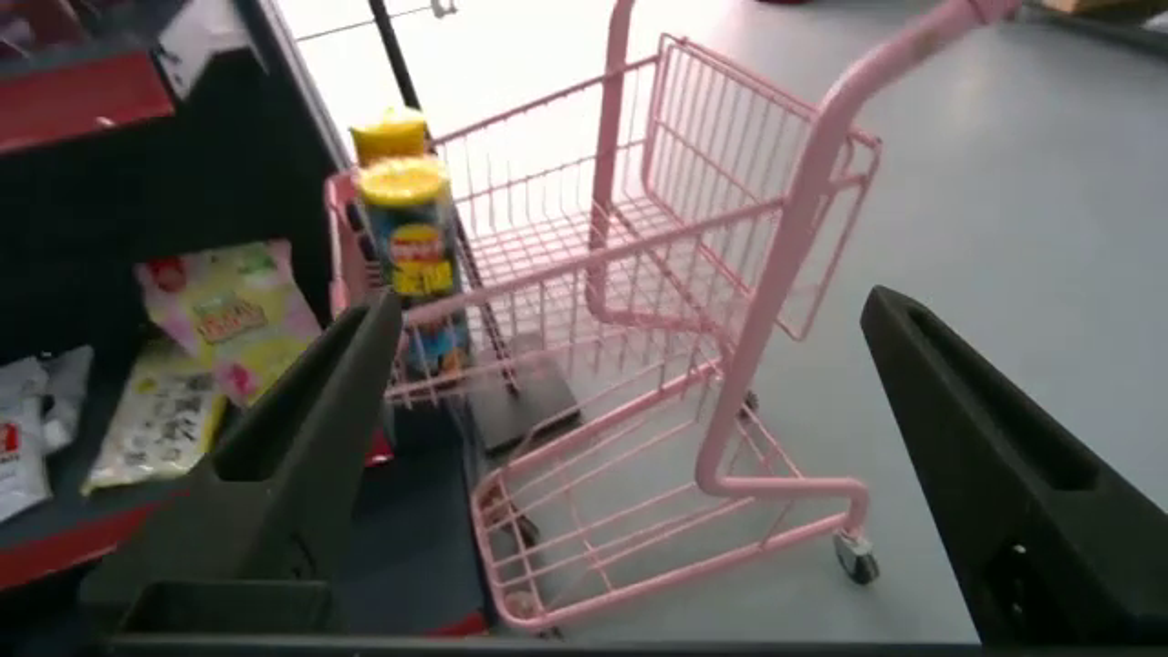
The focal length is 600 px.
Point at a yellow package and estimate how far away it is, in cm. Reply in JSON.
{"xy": [387, 139], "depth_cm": 53.2}
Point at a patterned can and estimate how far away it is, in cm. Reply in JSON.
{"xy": [417, 247], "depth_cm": 46.6}
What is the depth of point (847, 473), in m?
1.127
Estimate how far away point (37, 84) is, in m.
0.392
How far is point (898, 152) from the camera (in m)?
1.938
